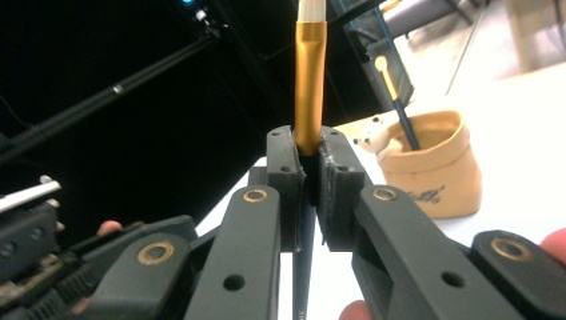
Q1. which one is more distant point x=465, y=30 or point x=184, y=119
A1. point x=465, y=30

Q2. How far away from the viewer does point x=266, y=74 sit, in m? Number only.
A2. 1.50

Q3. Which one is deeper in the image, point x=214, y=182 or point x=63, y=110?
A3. point x=214, y=182

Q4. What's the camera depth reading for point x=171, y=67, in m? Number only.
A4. 1.25

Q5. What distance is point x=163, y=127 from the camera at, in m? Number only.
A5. 1.21

